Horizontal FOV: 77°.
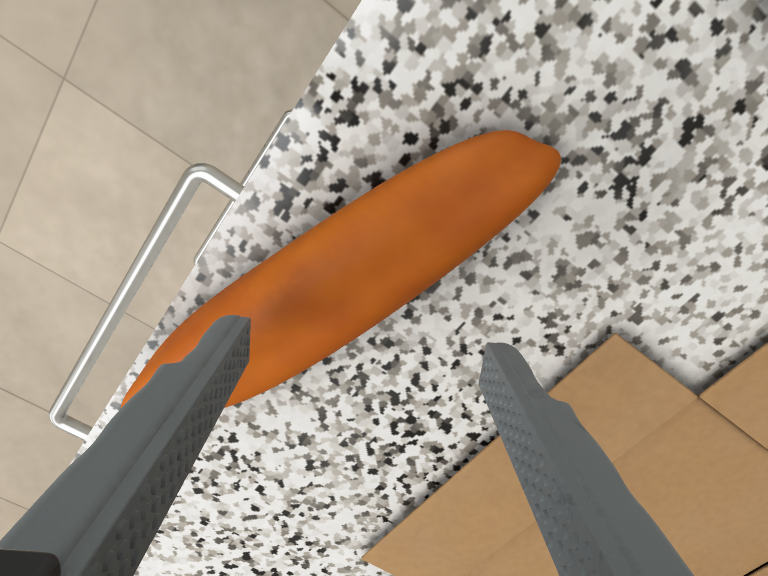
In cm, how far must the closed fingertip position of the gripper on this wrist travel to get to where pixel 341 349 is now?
6.8

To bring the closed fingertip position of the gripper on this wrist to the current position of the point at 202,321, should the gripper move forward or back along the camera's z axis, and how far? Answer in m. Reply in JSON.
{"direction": "forward", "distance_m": 0.029}

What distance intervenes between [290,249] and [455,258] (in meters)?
0.06

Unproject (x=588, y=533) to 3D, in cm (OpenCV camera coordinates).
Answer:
(3.7, 4.5, 8.8)

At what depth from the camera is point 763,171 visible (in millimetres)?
194

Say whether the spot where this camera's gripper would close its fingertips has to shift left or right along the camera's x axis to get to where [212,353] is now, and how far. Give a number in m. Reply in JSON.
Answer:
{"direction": "left", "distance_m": 0.042}

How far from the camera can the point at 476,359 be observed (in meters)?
0.23

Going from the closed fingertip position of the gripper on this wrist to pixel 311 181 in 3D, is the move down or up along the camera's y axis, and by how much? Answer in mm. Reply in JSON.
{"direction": "up", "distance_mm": 66}

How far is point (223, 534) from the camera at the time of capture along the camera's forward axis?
29.2 cm

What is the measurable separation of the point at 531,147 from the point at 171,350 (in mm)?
164

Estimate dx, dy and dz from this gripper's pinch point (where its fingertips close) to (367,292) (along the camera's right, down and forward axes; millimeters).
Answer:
(-1, -20, 16)

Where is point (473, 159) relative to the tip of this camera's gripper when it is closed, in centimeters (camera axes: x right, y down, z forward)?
(3.8, -6.8, 0.5)

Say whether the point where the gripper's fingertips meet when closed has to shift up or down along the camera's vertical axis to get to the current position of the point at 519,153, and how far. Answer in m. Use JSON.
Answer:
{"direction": "up", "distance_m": 0.071}

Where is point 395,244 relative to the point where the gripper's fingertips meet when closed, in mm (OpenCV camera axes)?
(10, -38, 8)

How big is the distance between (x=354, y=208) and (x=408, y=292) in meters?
0.04

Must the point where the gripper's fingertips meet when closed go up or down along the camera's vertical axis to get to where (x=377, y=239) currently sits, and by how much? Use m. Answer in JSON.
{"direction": "up", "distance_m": 0.040}

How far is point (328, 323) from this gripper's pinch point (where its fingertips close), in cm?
2.9

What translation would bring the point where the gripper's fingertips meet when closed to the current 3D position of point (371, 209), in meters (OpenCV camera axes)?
(0.001, -0.051, 0.008)

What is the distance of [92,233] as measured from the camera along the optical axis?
116.0 cm

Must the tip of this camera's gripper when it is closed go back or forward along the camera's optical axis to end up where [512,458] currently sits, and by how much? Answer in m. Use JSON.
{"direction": "back", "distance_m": 0.037}
